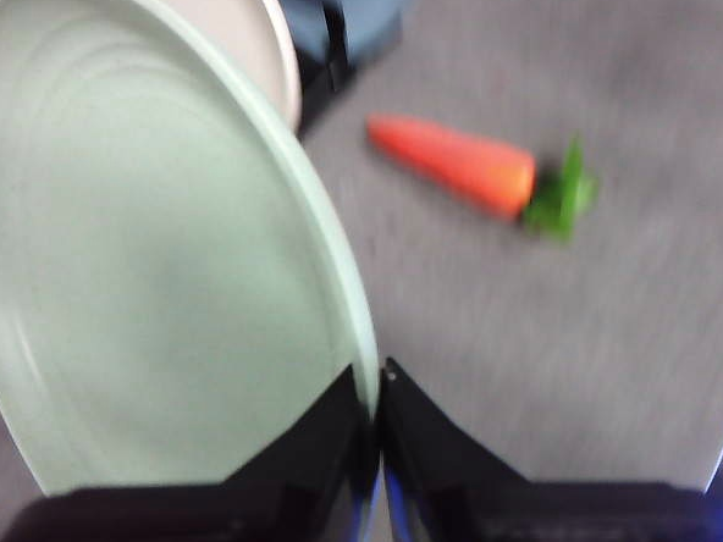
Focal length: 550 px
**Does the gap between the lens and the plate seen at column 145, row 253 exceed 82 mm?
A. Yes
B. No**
A

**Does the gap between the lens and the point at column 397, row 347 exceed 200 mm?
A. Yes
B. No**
A

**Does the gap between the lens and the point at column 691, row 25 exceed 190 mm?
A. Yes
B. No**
A

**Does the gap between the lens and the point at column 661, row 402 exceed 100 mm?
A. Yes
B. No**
A

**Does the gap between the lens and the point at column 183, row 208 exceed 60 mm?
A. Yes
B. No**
A

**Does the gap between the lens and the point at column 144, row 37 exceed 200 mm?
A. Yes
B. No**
B

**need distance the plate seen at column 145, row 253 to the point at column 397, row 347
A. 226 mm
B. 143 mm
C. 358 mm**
A

